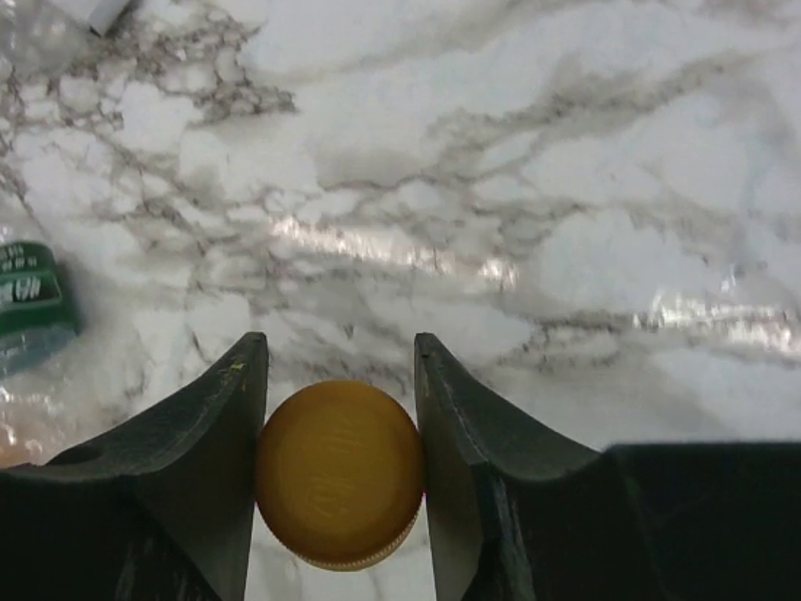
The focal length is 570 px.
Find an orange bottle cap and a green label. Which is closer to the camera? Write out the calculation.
Orange bottle cap: pixel (339, 473), depth ≈ 11.2 cm
Green label: pixel (2, 315), depth ≈ 30.2 cm
Comparison: 11.2 < 30.2
Closer: orange bottle cap
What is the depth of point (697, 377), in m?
0.218
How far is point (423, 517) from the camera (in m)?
0.254
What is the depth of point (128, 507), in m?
0.060
